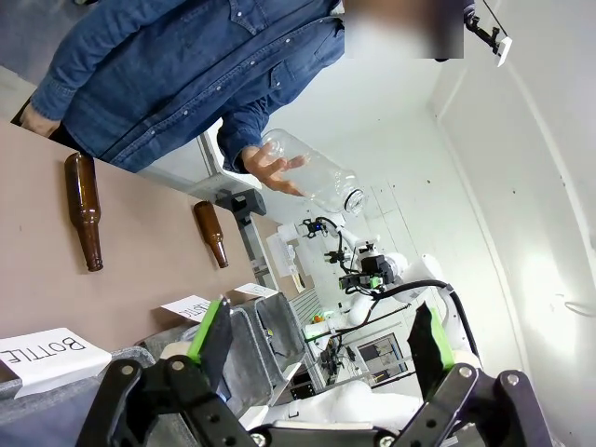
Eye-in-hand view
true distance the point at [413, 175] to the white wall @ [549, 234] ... 5 feet.
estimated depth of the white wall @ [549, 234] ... 7 feet.
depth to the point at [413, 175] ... 11 feet.
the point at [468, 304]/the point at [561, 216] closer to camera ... The point at [561, 216].
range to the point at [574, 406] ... 7 feet.
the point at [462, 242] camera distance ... 11 feet.
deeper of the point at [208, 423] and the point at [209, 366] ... The point at [209, 366].
